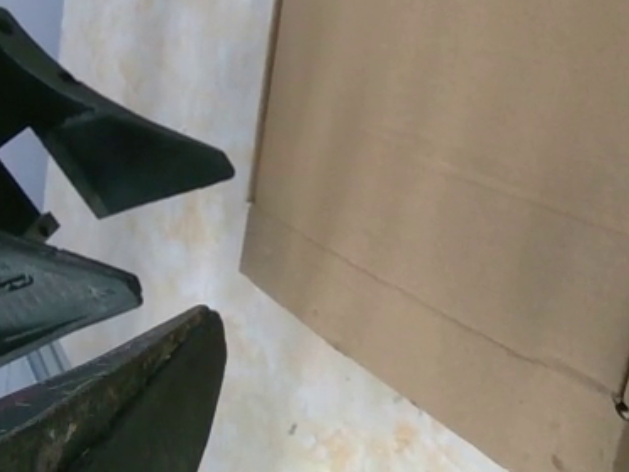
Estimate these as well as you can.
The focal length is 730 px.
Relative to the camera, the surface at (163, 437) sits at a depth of 12.3 centimetres.
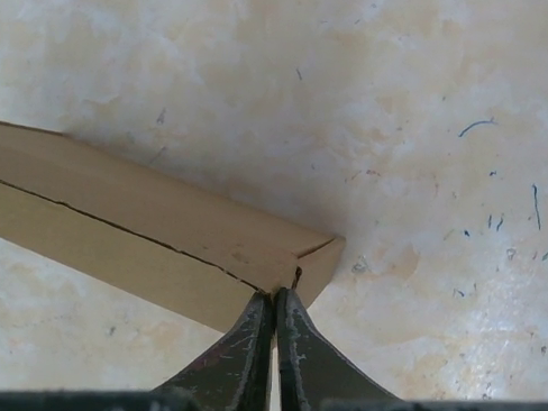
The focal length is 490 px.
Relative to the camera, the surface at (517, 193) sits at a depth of 26.1 centimetres.
